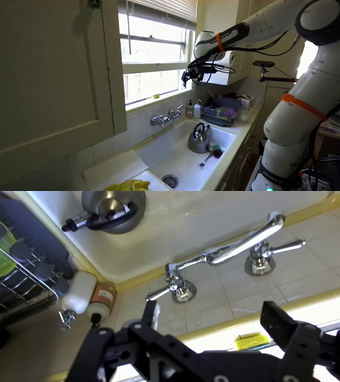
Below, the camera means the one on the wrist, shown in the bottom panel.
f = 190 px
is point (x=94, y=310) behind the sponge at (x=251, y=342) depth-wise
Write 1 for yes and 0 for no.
1

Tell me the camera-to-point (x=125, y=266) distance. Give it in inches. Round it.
27 inches

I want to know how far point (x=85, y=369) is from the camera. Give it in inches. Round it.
3 inches

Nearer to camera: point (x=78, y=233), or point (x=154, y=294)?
point (x=154, y=294)

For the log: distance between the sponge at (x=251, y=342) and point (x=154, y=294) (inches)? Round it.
9 inches

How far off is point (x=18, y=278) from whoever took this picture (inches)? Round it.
22 inches

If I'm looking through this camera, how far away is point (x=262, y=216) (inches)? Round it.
22 inches

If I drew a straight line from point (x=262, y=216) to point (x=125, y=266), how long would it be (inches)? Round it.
18 inches

